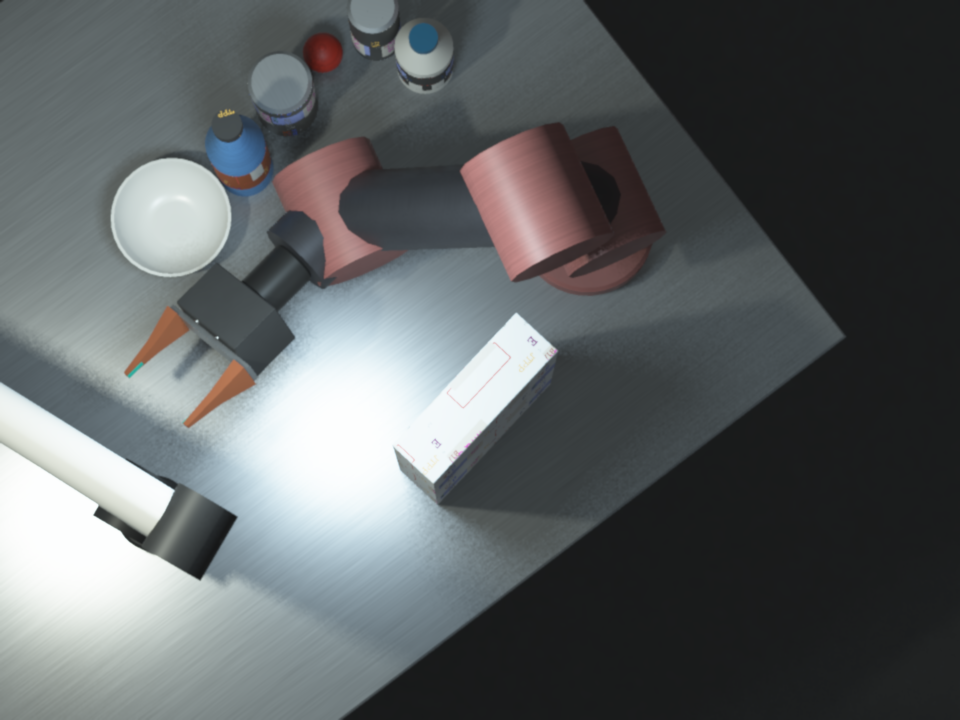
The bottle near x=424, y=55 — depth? 2.93 metres
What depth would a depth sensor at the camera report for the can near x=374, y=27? 2.91 metres
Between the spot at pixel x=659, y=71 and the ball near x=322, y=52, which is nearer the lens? the ball near x=322, y=52
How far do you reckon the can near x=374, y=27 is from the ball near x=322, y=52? 0.11 metres
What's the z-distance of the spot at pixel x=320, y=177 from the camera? 2.84 metres
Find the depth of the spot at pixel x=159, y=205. 3.02 metres
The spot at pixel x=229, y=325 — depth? 2.82 metres
